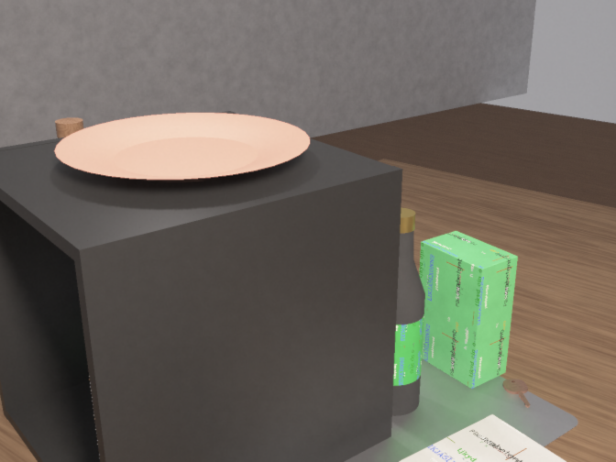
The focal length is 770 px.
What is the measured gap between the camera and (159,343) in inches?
23.68

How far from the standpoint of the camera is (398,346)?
82.3 centimetres

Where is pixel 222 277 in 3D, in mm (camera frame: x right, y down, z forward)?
(-69, 37, 620)

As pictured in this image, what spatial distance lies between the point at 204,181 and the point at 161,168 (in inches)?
1.99

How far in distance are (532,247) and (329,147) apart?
64.3 cm

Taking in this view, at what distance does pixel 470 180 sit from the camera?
5.399ft

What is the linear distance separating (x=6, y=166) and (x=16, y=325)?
198mm

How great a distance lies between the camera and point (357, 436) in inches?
30.98

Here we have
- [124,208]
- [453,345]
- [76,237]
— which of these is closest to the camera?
[76,237]

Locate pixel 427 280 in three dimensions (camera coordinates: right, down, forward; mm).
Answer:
(145, 60, 926)

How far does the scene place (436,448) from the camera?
0.79 m

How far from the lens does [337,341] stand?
0.73 metres

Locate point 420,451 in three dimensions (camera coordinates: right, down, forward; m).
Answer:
(0.114, 0.225, 0.781)

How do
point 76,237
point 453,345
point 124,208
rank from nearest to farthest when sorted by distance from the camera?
1. point 76,237
2. point 124,208
3. point 453,345

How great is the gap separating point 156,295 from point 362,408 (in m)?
0.29

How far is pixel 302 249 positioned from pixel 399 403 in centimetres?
27.7

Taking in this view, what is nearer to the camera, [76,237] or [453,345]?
[76,237]

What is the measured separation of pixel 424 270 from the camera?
3.038 feet

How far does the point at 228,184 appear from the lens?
670 millimetres

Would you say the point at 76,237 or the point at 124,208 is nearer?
the point at 76,237

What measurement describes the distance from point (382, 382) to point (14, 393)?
404 mm

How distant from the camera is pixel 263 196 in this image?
2.103ft

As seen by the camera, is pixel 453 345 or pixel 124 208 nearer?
pixel 124 208
